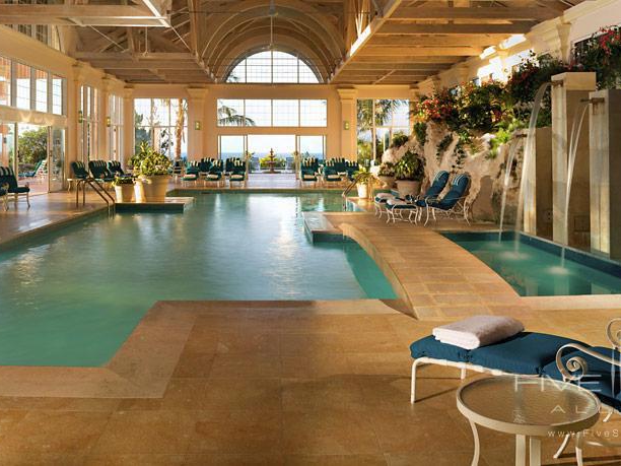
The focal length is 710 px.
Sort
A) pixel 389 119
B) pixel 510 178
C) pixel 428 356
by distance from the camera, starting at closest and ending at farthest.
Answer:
pixel 428 356
pixel 510 178
pixel 389 119

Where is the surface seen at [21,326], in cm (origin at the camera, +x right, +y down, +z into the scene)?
(-214, 69, 520)

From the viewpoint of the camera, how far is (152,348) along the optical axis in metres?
3.91

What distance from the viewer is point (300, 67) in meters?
29.5

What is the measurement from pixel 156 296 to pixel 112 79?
61.1 ft

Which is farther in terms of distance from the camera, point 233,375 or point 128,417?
point 233,375

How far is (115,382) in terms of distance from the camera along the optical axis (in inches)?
131

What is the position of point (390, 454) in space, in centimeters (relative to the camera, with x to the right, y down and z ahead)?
(29, 80, 257)

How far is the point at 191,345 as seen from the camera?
3.99 meters

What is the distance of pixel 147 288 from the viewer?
669cm

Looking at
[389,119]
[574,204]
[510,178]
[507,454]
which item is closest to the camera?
[507,454]

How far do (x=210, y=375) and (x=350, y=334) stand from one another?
1.06m

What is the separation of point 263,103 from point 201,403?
25.8m

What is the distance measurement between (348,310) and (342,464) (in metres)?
2.39

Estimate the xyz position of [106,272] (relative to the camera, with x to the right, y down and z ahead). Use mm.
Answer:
(-2173, 420, 7470)

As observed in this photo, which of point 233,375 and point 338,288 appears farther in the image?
point 338,288

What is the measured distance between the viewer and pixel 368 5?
14.9 meters

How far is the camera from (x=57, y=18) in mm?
12952

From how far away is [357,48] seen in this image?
53.3ft

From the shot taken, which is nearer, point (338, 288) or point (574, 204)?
point (338, 288)

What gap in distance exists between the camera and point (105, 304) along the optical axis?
5990mm

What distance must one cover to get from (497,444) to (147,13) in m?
11.1

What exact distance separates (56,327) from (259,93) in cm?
2352
